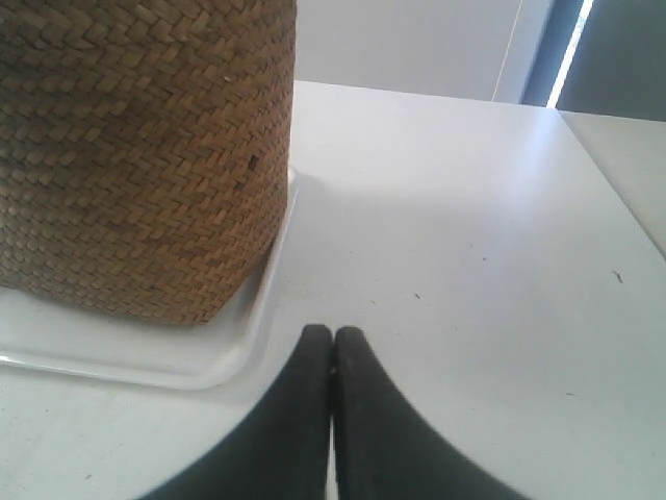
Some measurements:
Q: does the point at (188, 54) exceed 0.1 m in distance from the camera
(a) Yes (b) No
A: (a) Yes
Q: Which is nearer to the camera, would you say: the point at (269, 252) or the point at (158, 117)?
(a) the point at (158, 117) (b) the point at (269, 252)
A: (a) the point at (158, 117)
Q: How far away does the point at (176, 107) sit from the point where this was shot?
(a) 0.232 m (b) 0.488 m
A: (a) 0.232 m
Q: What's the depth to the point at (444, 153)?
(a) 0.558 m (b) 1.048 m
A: (a) 0.558 m
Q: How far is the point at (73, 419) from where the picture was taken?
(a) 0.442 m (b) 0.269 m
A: (b) 0.269 m
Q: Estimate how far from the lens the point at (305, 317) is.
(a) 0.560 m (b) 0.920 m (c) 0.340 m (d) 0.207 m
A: (c) 0.340 m
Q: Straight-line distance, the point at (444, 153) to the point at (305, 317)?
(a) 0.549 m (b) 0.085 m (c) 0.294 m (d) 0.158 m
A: (c) 0.294 m
